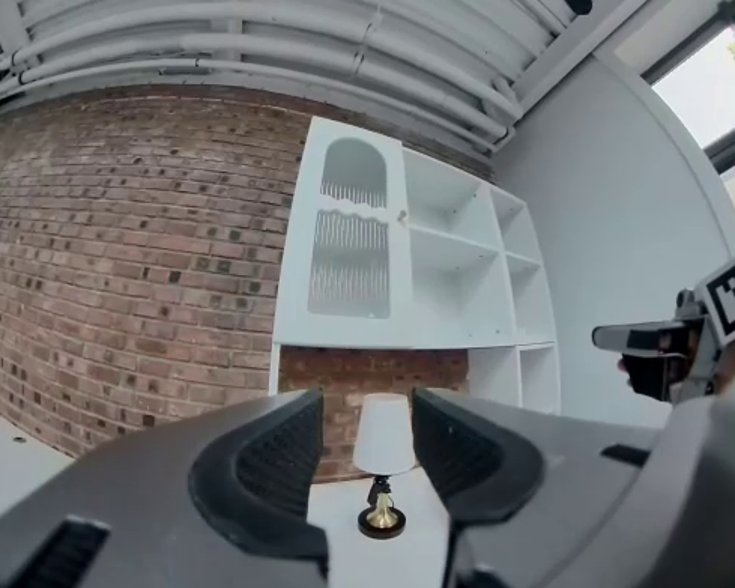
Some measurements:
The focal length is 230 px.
From the spot at pixel [390, 272] to the far-off lamp at [381, 451] it is 42.2 cm.
The Euclidean distance from the spot at pixel [537, 119] to the spot at pixel [289, 432] measures 196.4 cm.
Of the far-off lamp at [381, 451] and the spot at pixel [289, 432], the one with the larger depth is the far-off lamp at [381, 451].
The depth of the spot at pixel [451, 133] is 126.6 cm.
